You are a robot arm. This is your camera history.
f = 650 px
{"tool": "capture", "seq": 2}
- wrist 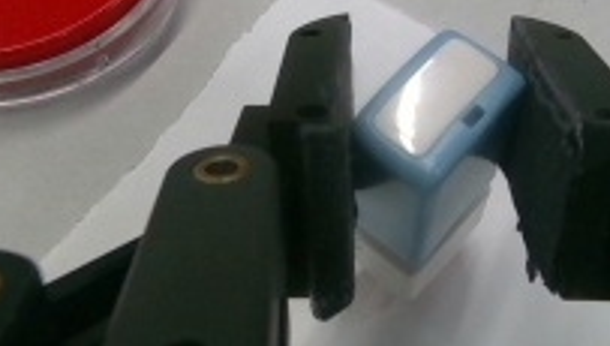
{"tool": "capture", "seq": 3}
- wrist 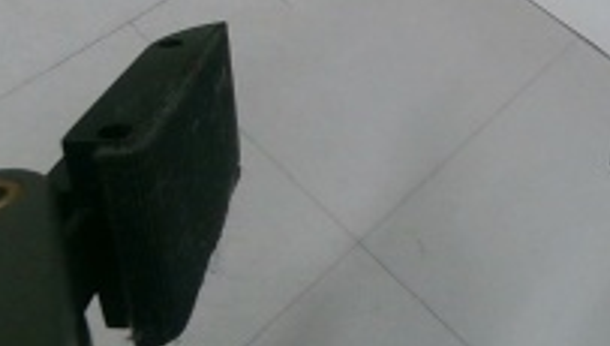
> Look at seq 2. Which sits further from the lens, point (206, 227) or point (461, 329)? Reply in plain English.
Probably point (461, 329).
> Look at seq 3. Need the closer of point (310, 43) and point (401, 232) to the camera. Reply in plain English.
Point (401, 232) is nearer the lens.
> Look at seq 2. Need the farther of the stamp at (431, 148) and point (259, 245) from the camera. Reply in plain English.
The stamp at (431, 148) is the more distant one.
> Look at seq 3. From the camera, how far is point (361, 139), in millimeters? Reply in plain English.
I'd estimate 167 mm.
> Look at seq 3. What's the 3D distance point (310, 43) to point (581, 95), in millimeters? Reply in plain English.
77 mm
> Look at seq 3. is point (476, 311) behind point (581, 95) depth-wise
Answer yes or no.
No
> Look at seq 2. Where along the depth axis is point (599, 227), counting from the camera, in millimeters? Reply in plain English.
Looks like 79 mm.
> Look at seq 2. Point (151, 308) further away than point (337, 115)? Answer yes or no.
No
